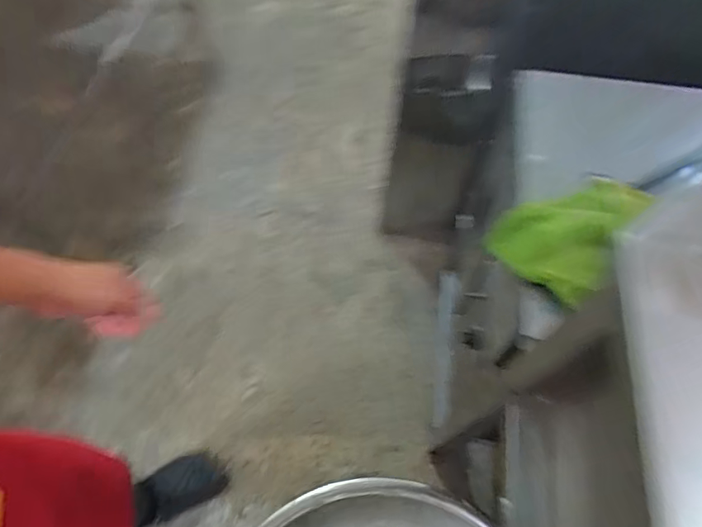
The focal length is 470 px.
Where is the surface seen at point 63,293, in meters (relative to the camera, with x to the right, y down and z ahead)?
(-0.266, 0.028, 0.437)

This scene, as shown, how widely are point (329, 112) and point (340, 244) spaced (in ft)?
1.497

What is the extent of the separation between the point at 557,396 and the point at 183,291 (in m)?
0.996

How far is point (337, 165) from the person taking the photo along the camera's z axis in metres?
1.607

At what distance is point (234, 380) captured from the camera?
1151 millimetres

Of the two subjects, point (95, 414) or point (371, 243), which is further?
point (371, 243)

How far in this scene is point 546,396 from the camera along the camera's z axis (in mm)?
504

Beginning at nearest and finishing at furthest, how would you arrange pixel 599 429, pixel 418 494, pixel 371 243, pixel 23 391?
pixel 599 429
pixel 418 494
pixel 23 391
pixel 371 243

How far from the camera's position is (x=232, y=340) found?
1.195 metres

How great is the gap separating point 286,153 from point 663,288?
126.2cm

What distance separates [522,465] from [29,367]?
104.3 centimetres

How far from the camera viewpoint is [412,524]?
3.188 ft

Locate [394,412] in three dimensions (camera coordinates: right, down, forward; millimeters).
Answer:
(101, 349, 1105)

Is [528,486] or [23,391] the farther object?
[23,391]

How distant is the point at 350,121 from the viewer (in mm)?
1502

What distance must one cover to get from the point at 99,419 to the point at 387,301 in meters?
0.738

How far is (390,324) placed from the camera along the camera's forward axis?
1.206m

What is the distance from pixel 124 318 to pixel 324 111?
1.108 meters

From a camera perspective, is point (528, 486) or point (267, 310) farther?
point (267, 310)

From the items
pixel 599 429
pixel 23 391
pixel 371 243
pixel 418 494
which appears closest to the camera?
pixel 599 429

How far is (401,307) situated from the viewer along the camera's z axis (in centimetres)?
123.5

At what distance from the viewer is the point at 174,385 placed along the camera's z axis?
1141mm

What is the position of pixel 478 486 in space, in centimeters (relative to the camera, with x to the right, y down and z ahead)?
(28.8, 50.3, 106.7)
